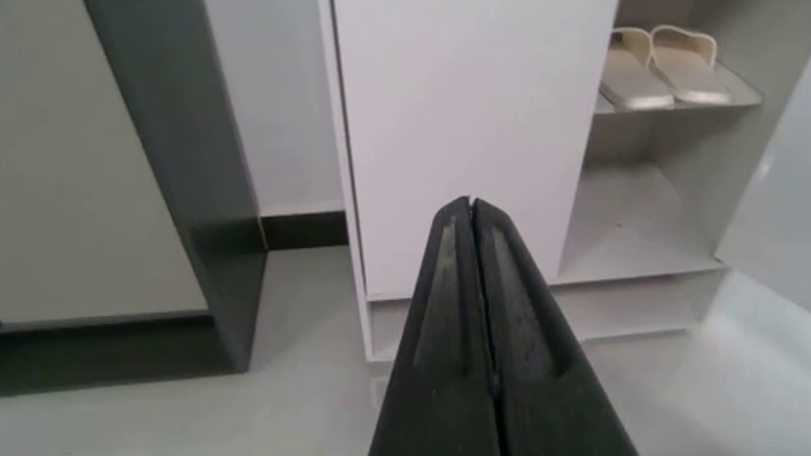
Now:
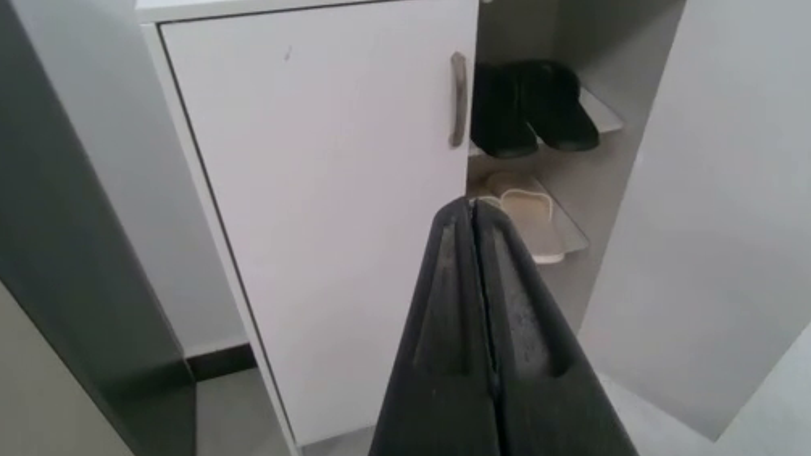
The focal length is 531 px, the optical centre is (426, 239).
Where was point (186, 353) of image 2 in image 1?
[262, 212]
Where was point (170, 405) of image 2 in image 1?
[236, 242]
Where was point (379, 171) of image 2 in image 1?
out of view
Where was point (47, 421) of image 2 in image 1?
[98, 170]
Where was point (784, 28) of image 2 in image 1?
out of view
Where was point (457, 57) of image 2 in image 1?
out of view
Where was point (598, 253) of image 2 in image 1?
[783, 97]
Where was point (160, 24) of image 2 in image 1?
out of view
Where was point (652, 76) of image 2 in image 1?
out of view
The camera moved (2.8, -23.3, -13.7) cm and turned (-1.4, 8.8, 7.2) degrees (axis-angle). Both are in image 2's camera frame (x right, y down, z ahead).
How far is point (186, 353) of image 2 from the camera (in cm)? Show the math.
Same point in image 1: (262, 212)
Lens distortion: small
With the camera's turn undone = (262, 212) rotated by (1.4, -8.8, -7.2) degrees = (164, 224)
Parallax in y = 224 - 353 = -129 px
Pixels from centre = 224 - 239 = -15 px
Depth = (focal length * move down - pixels from centre * move ahead) / parallax = (531 * (-23.3) - (-15) * (-13.7)) / (-129) = (-12372.3 - 205.5) / (-129) = -12577.8 / (-129) = 97.5 cm
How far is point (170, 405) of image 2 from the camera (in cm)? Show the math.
Same point in image 1: (236, 242)
Lens distortion: small
With the camera's turn undone = (236, 242) rotated by (1.4, -8.8, -7.2) degrees = (139, 260)
Parallax in y = 260 - 405 = -145 px
Pixels from centre = 260 - 239 = 21 px
Depth = (focal length * move down - pixels from centre * move ahead) / parallax = (531 * (-23.3) - 21 * (-13.7)) / (-145) = (-12372.3 - (-287.7)) / (-145) = -12084.6 / (-145) = 83.3 cm
